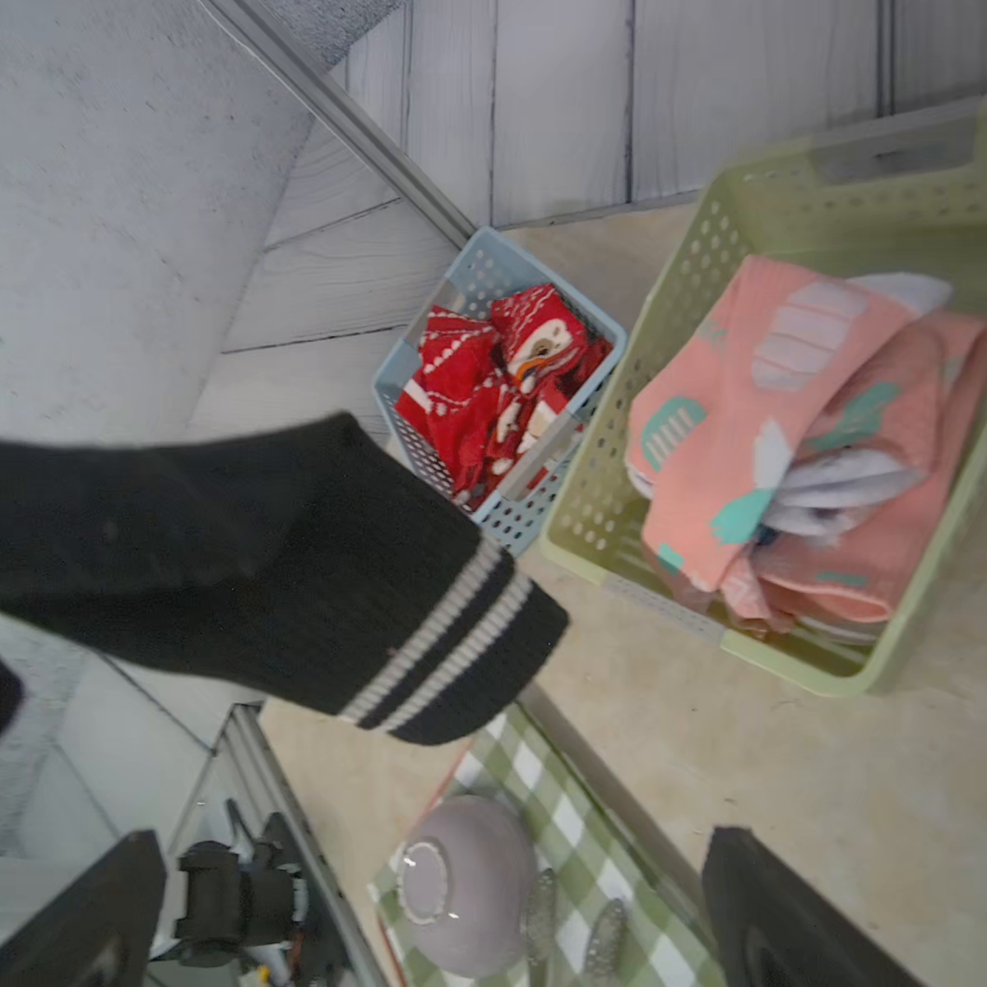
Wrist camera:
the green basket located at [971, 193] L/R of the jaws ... right
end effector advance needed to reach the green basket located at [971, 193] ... 30.6 centimetres
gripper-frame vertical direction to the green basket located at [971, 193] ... up
